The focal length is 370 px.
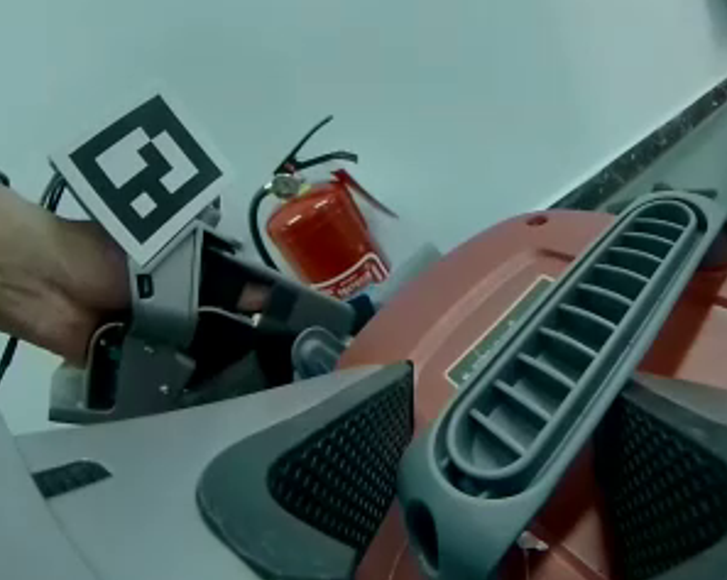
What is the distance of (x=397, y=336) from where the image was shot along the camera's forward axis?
16.6 cm

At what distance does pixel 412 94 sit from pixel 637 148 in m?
0.660

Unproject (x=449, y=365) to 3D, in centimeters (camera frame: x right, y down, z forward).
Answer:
(3.1, 2.9, 14.2)

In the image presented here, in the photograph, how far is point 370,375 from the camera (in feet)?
0.358

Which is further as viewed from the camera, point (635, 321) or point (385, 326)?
point (385, 326)

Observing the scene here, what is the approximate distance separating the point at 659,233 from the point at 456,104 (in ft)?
1.983

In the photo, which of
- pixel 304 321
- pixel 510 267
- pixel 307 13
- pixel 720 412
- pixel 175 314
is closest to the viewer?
pixel 720 412

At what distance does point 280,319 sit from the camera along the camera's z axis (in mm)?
228

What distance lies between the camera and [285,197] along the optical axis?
49.8cm

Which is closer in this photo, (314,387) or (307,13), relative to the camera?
(314,387)

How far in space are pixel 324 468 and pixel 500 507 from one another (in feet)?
0.132

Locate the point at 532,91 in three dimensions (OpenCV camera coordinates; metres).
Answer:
(0.325, -0.398, 0.616)

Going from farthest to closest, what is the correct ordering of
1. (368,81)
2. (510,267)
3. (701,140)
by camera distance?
(701,140) > (368,81) > (510,267)

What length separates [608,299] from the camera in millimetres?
89

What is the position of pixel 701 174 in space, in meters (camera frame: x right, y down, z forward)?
(0.852, -0.257, 0.648)

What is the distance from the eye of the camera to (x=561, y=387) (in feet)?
0.286

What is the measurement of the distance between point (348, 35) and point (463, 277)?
529 millimetres

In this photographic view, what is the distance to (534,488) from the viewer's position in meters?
0.077

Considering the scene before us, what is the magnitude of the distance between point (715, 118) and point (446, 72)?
3.397 ft

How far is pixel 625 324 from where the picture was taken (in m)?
0.084

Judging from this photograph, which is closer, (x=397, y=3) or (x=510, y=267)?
(x=510, y=267)

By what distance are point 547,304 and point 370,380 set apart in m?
0.053

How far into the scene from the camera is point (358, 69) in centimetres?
54.2
